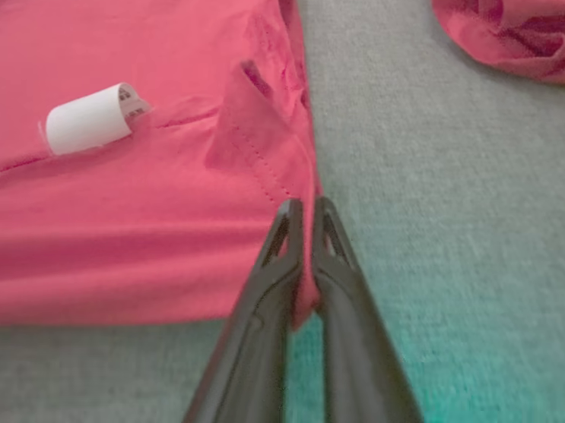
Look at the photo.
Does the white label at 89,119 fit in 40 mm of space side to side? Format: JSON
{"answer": true}
